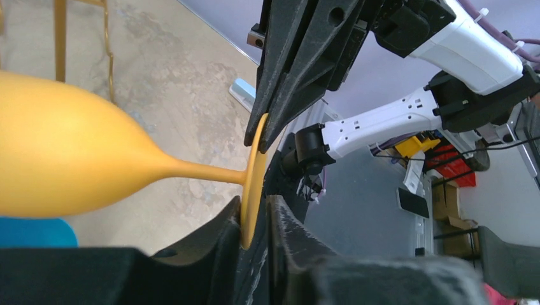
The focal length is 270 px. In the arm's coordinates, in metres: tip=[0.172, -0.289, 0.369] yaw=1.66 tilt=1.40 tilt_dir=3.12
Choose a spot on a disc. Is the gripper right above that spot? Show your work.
Disc: at (255, 169)
Going straight down, the gripper lands at: (147, 274)
Gap right in the image: about -0.009 m (measured parallel to the ground, though from here the point appears right of the landing spot)
Gap up in the image: about 0.011 m
Image right, in the arm's axes = (cos(yaw), sin(yaw)) = (cos(1.66), sin(1.66)) = (-0.089, 0.996)
Image up, in the arm's axes = (-sin(yaw), cos(yaw)) = (-0.996, -0.089)
Move = gap right * image right + gap up * image up = -0.009 * (-0.089, 0.996) + 0.011 * (-0.996, -0.089) = (-0.010, -0.010) m
Target = tip + move = (0.172, -0.289) + (-0.010, -0.010) = (0.162, -0.299) m
Distance to move = sqrt((-0.010)^2 + (-0.010)^2) = 0.014 m
Lined up (within 0.02 m)? 0.014 < 0.02, so yes
